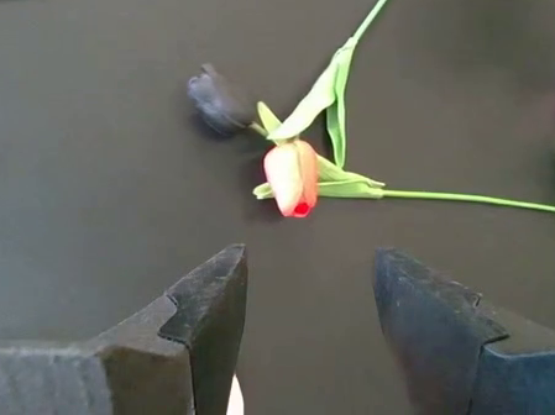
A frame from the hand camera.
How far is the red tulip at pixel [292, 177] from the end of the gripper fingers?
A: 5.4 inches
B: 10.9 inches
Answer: A
